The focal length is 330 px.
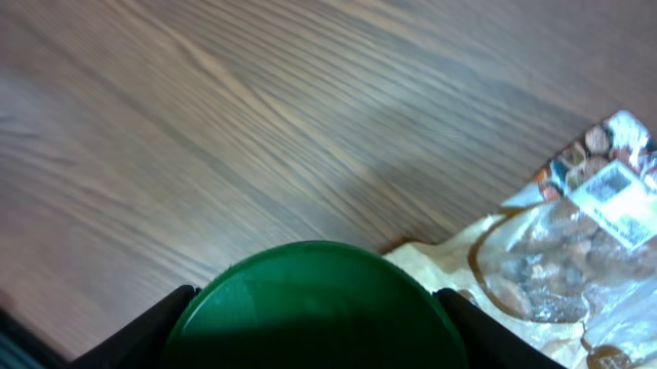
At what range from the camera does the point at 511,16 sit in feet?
0.782

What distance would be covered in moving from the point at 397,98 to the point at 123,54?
25.1 cm

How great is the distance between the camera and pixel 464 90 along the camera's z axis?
0.251 metres

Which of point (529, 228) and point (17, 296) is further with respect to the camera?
point (17, 296)

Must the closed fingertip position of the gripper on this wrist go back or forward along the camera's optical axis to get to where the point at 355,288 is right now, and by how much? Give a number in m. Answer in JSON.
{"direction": "back", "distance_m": 0.018}

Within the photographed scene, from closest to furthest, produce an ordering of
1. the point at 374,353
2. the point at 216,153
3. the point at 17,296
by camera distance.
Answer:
the point at 374,353 < the point at 216,153 < the point at 17,296

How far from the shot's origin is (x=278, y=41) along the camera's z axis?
274mm

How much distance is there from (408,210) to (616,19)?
0.635ft

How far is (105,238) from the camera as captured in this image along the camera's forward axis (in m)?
0.335

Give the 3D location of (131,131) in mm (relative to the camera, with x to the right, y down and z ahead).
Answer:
(-183, -48, 312)

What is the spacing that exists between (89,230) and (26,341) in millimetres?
171

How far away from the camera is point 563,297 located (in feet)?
0.725

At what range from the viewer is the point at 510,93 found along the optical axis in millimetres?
245

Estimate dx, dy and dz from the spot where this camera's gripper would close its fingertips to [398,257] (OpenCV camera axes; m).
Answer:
(0.060, 0.026, 0.178)

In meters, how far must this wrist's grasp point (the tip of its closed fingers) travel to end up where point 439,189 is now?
0.195

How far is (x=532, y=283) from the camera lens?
0.762 feet

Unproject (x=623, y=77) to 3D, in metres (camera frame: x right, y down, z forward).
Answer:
(0.208, -0.074, 0.230)

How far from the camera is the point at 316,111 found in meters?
0.275

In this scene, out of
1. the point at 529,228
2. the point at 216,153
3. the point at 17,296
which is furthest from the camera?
the point at 17,296

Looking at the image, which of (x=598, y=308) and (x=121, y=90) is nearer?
(x=598, y=308)

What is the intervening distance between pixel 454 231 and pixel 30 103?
1.383ft

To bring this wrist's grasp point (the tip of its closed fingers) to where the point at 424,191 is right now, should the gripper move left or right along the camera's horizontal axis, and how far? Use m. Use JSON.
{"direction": "right", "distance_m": 0.079}

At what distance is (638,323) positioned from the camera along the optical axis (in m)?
0.205

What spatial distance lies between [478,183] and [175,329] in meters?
0.241

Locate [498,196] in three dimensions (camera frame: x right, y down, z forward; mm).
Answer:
(134, 10, 256)

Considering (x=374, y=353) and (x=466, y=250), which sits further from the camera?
(x=466, y=250)

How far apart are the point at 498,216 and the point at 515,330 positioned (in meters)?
0.081
